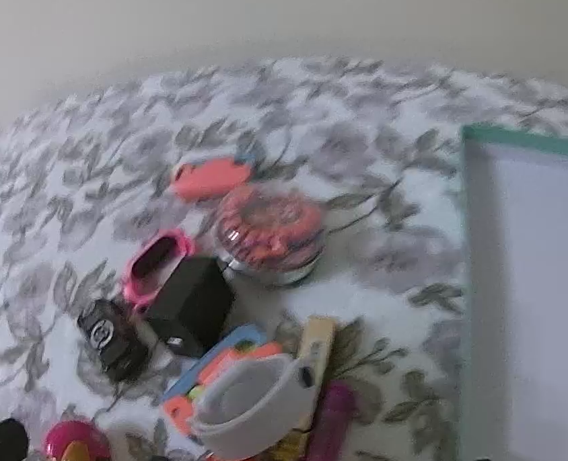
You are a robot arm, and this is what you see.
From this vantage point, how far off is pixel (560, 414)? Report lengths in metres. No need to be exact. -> 0.17
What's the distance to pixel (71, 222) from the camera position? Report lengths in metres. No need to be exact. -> 0.38
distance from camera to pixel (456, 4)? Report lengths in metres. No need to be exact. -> 0.40
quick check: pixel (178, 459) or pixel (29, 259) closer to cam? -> pixel (178, 459)
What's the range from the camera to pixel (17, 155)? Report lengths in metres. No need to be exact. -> 0.57
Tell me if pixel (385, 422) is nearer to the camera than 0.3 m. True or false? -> true
